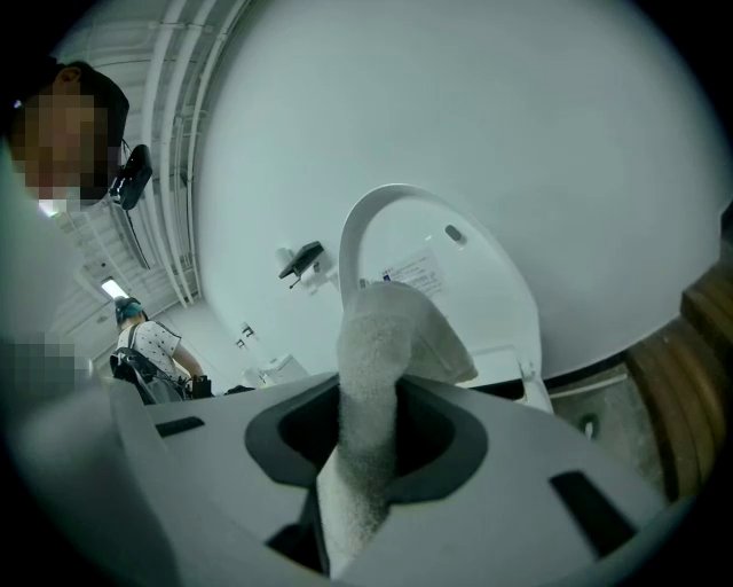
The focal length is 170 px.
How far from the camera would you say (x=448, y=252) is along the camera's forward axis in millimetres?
346

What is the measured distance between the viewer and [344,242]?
17.81 inches

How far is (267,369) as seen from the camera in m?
0.955

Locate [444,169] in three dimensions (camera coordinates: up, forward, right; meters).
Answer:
(0.324, 0.396, 0.217)

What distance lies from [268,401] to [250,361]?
3964 millimetres

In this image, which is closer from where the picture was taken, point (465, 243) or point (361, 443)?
point (361, 443)

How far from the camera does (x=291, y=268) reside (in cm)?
78.5

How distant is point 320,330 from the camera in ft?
3.483

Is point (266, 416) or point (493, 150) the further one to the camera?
point (493, 150)

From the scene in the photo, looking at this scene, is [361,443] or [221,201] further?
[221,201]

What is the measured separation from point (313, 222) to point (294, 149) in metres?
0.324

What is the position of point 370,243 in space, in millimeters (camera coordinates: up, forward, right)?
(118, 454, 13)

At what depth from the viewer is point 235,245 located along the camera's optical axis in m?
1.176

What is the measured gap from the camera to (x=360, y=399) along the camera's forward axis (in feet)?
0.246

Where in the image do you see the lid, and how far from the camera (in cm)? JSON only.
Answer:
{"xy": [464, 281], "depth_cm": 34.1}

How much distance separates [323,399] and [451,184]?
53.9 centimetres

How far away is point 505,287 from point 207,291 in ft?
13.035

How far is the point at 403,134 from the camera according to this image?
0.396 meters

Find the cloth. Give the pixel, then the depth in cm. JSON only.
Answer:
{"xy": [384, 333], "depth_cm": 9.0}
